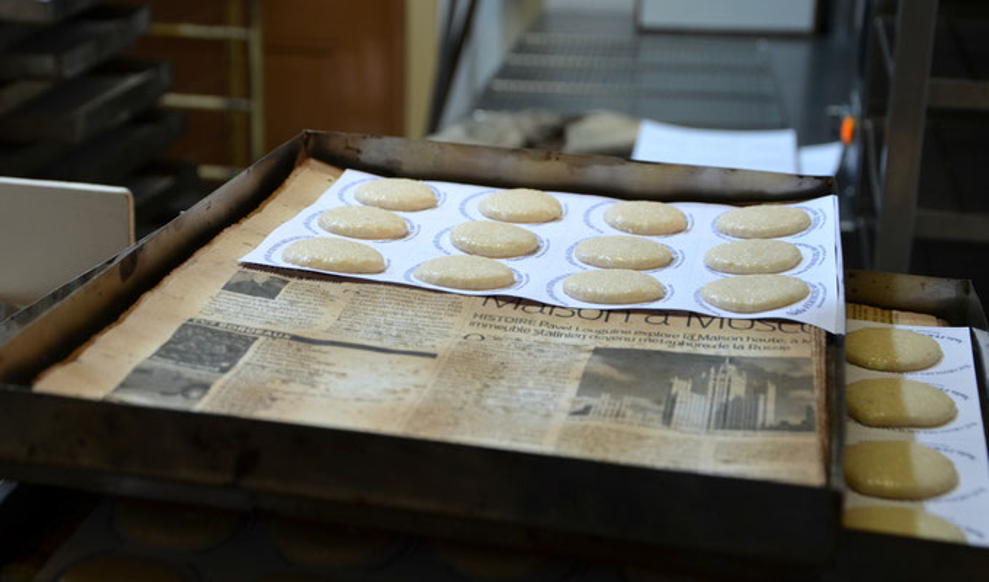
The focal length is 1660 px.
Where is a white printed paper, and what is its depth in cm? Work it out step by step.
Pixel: (565, 240)
Edges: (272, 232), (835, 271)
Span in the image = √((835 − 272)² + (271 − 232)²) = 564 px
Actual span ≈ 29.3 cm
Depth = focal length × actual span ÷ span in the image = 1660 × 29.3 ÷ 564 = 86.2 cm
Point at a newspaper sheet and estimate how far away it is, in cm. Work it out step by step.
Pixel: (460, 364)
Edges: (41, 376), (821, 411)
Span in the image = √((821 − 41)² + (411 − 376)²) = 781 px
Actual span ≈ 33.6 cm
Depth = focal length × actual span ÷ span in the image = 1660 × 33.6 ÷ 781 = 71.4 cm
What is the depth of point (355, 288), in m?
0.797
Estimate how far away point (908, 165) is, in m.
1.102
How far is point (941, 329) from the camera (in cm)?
81.0
